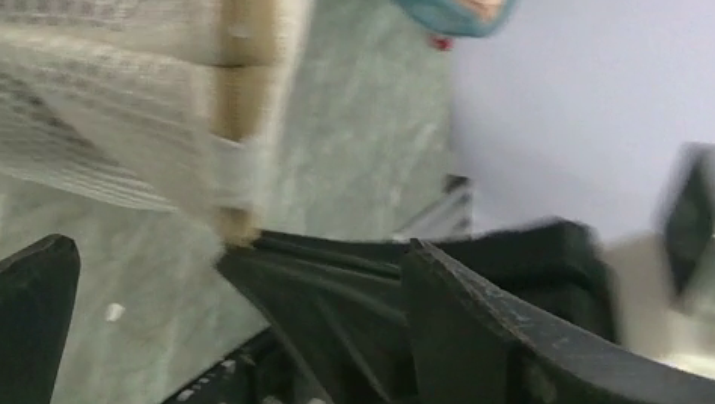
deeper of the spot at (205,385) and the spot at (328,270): spot at (205,385)
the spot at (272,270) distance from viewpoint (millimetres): 225
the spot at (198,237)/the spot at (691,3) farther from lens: spot at (691,3)
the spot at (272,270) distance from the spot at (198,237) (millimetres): 164
